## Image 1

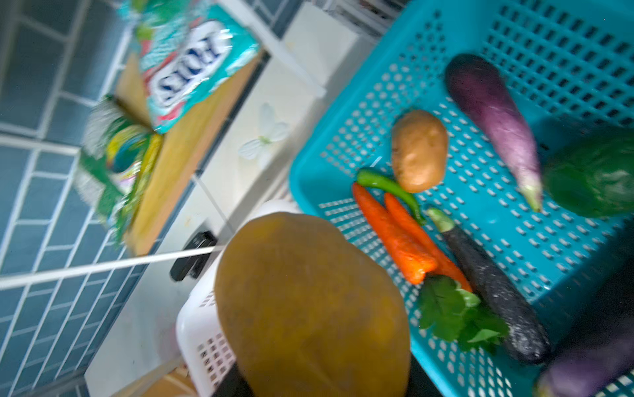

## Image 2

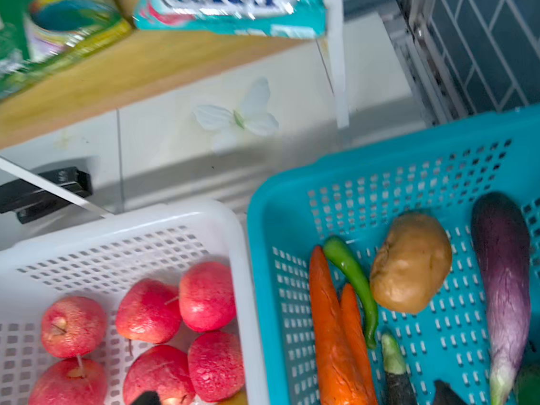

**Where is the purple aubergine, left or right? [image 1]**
Right.

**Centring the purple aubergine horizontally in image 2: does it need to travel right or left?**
Left.

